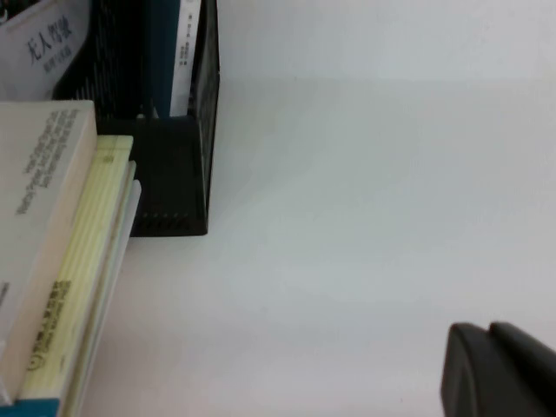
Which sits further from the lens, the spot at pixel (458, 373) or the spot at pixel (309, 119)? Answer: spot at pixel (309, 119)
please estimate depth for the spot at pixel (244, 255)
(Unit: inches) A rough figure will do. Answer: 14
From the camera's point of view, is the spot at pixel (393, 356) more than 21 in away? Write 1 for yes and 0 for no. Answer: 0
Estimate, in the real 3D scene, the distance from the spot at pixel (393, 356) to the spot at pixel (401, 93). (Unit: inches) A rough figure will do. Answer: 13
Given the spot at pixel (89, 243) and the spot at pixel (401, 93), return the one closer to the camera. Answer: spot at pixel (89, 243)
camera to the spot at pixel (354, 377) distance pls
(Unit: inches) A rough figure will do. Answer: 11
